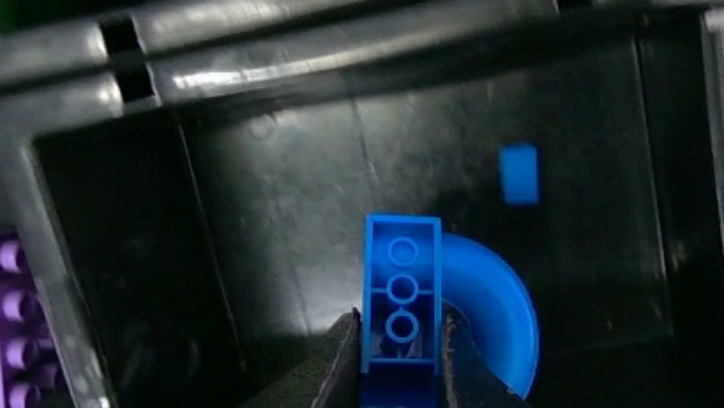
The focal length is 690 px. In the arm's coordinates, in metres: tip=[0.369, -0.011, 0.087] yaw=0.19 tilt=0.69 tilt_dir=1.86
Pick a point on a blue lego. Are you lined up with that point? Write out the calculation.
Blue lego: at (520, 158)
Spot straight below the gripper: (401, 324)
Gap right in the image ≈ 0.026 m
Gap up in the image ≈ 0.032 m
Image right, in the arm's axes = (cos(yaw), sin(yaw)) = (cos(0.19), sin(0.19)) = (0.982, 0.189)
Image up, in the arm's axes = (-sin(yaw), cos(yaw)) = (-0.189, 0.982)
Move = gap right × image right + gap up × image up = 0.026 × (0.982, 0.189) + 0.032 × (-0.189, 0.982) = (0.019, 0.036) m
Goal = tip + move = (0.369, -0.011) + (0.019, 0.036) = (0.388, 0.025) m
Distance to move = √(0.019² + 0.036²) = 0.041 m
Lined up (within 0.02 m)? 0.041 ≥ 0.02, so no
